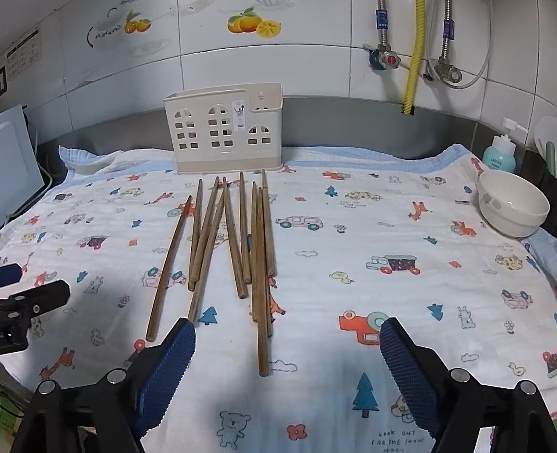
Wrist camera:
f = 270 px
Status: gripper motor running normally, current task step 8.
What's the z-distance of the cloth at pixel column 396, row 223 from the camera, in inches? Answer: Roughly 12.6 in.
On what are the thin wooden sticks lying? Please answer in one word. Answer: Cloth
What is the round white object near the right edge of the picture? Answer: A white bowl
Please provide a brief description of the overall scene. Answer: Several thin wooden sticks lie on a white cloth printed with animals, vehicles and trees. A cream basket with holes stands at the back, with a white bowl and a pump bottle to the right. Behind them is a white tiled wall with fruit pictures, taps and a yellow hose, and parts of black robotic grippers are visible at the lower edges.
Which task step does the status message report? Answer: Step 8
